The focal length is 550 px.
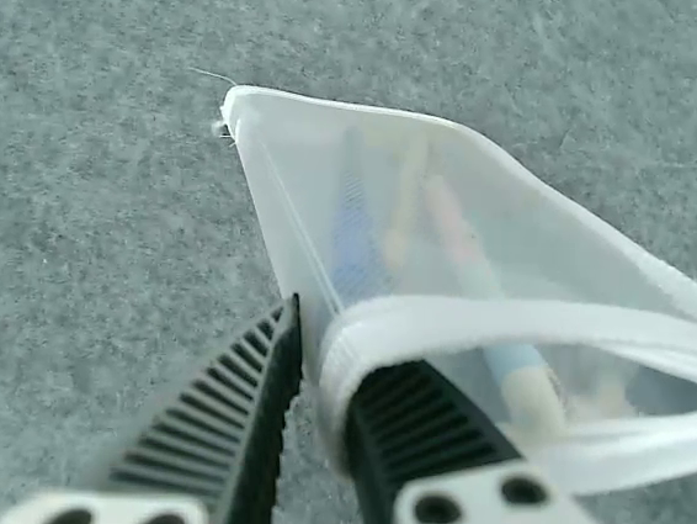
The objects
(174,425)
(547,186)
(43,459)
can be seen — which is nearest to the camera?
(174,425)

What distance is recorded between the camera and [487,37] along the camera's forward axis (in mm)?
297

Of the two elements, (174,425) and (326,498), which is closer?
(174,425)

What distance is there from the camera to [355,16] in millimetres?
291

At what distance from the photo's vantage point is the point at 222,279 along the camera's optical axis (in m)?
0.261

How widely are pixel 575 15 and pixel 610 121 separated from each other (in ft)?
0.206

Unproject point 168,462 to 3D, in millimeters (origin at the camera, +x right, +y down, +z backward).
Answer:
(-26, 29, -82)

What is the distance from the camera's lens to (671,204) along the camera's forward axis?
0.961ft

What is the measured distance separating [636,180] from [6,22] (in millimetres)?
326

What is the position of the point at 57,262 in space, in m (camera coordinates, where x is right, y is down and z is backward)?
(-0.130, 0.000, -0.253)

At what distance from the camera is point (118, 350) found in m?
0.250

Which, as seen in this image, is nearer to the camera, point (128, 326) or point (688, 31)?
point (128, 326)

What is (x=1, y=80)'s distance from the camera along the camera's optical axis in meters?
0.264

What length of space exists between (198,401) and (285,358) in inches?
0.95

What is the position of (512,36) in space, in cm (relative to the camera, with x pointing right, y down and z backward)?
(8.9, -12.2, -29.8)

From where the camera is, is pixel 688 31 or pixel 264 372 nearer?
pixel 264 372

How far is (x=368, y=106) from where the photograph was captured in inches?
11.19

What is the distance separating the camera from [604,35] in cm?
30.3

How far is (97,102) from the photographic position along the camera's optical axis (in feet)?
0.877

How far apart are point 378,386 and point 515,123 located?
22.9 cm

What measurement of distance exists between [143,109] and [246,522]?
0.232m

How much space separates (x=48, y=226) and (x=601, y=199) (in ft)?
0.888

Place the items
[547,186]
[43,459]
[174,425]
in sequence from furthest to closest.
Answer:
[547,186]
[43,459]
[174,425]
